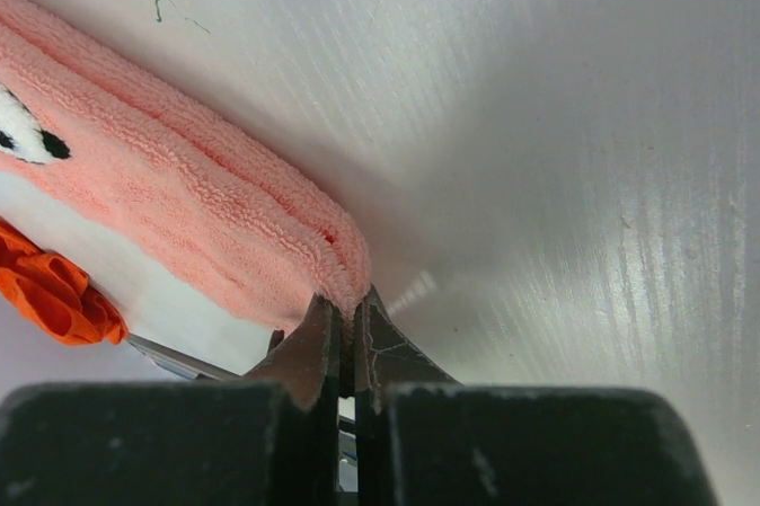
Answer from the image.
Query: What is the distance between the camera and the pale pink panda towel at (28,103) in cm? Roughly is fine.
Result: around 16cm
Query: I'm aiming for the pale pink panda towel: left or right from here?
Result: left
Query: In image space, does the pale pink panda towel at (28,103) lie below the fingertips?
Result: no
